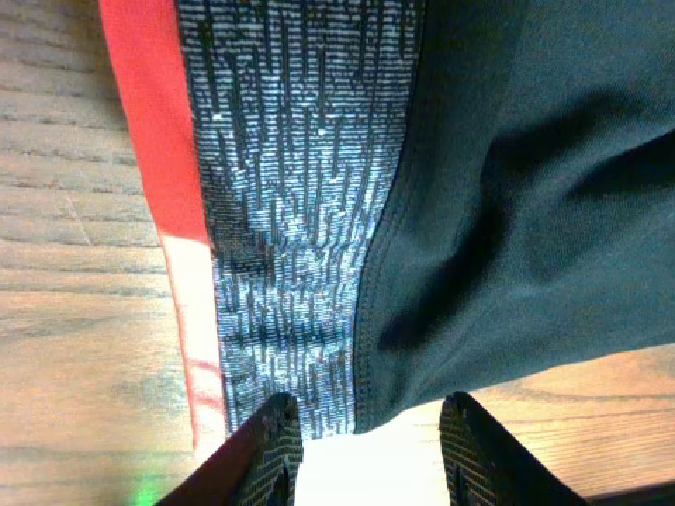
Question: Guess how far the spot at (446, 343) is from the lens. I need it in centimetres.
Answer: 14.0 centimetres

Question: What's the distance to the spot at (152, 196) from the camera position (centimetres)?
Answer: 10.1 centimetres

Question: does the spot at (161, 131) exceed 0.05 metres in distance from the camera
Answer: yes

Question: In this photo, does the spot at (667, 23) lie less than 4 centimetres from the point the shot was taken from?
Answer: no

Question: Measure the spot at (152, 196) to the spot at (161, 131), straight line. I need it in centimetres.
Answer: 1.5 centimetres

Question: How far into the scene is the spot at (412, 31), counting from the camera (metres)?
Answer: 0.087 metres

